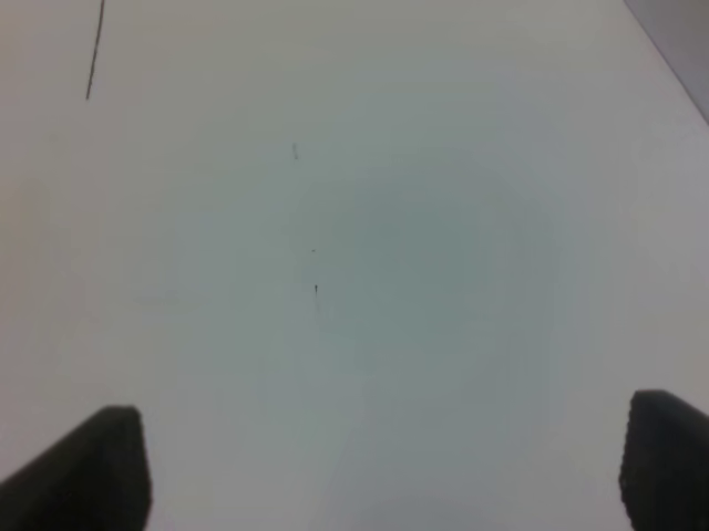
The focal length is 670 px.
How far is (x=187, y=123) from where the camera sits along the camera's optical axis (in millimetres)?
545

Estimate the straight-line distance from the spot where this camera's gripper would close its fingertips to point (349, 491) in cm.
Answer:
25.1

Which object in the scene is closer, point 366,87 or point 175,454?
point 175,454

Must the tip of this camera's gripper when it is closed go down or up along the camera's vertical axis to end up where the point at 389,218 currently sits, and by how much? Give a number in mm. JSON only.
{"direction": "up", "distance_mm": 64}

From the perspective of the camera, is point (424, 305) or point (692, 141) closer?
point (424, 305)

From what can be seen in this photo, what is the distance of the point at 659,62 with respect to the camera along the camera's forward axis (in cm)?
58.1

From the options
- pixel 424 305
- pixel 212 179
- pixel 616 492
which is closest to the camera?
pixel 616 492

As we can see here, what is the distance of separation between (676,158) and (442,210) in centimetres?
18.3

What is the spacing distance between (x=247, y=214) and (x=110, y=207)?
100 mm

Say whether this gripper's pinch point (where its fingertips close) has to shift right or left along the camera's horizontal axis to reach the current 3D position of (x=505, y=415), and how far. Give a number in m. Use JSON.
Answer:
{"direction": "right", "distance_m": 0.081}

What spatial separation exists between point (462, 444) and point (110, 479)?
29.0cm

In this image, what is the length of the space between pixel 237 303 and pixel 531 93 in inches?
11.94

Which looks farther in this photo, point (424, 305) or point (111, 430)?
point (424, 305)

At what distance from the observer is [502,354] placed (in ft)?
1.329

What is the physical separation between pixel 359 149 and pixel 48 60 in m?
0.301

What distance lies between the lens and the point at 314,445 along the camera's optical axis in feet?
1.220

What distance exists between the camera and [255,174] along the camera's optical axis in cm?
50.7

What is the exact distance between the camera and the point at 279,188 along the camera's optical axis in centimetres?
49.7

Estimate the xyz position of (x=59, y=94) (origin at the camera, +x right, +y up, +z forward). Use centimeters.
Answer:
(-24.9, 14.4, 57.1)

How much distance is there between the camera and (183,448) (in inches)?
14.66

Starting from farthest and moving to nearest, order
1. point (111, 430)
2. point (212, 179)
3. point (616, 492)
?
point (212, 179)
point (616, 492)
point (111, 430)

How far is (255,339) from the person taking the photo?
16.36 inches

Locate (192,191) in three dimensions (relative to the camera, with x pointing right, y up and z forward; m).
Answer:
(-0.121, 0.055, 0.497)

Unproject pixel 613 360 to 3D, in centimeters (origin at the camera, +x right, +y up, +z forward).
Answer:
(15.1, -5.5, 40.1)

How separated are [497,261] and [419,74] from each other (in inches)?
8.30

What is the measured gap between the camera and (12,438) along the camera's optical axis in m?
0.378

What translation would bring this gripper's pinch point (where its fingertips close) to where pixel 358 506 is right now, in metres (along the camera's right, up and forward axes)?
(-0.002, -0.094, 0.230)
